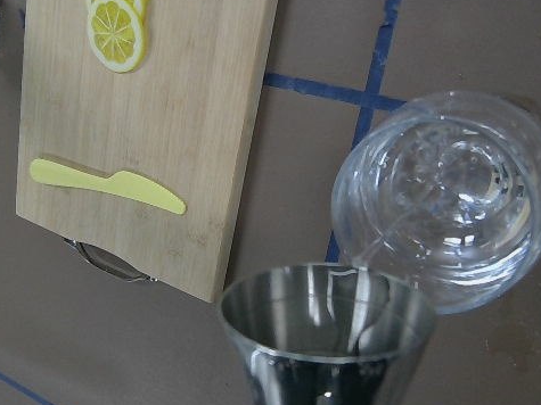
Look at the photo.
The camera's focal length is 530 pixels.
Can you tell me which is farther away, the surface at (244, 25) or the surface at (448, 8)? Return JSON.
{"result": "surface at (244, 25)"}

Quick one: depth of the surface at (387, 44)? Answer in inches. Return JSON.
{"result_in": 13.9}

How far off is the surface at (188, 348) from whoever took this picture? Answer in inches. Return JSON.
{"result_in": 18.8}

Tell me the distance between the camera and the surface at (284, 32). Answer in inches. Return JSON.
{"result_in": 15.2}

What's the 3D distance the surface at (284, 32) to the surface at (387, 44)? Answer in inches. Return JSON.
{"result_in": 3.1}

